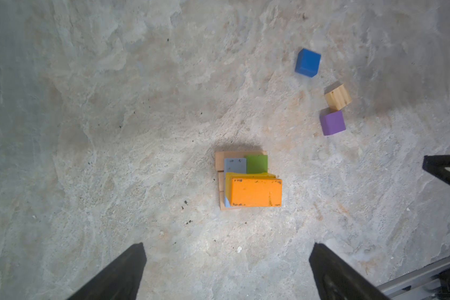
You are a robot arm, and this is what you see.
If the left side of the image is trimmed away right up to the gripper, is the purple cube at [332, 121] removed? No
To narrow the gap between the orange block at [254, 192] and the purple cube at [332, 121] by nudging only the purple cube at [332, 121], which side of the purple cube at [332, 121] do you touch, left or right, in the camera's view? Right
